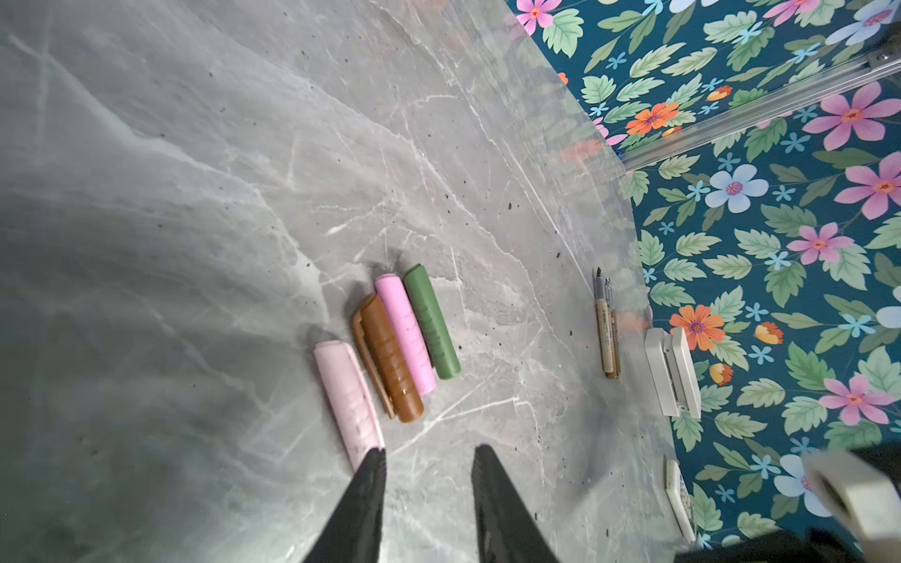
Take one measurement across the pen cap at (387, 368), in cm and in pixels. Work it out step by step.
Real span ≈ 5.6 cm
Opposite edges: (362, 303), (408, 422)
Apparent span = √((408 − 362)² + (422 − 303)²) = 128 px
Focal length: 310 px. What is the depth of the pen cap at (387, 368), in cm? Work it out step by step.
Distance = focal length × real span / apparent span = 310 × 5.6 / 128 = 13.6 cm
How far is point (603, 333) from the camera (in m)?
0.390
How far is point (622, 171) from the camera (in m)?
0.676
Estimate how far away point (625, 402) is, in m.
0.427
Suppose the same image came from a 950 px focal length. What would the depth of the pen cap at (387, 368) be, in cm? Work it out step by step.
Distance = focal length × real span / apparent span = 950 × 5.6 / 128 = 41.6 cm
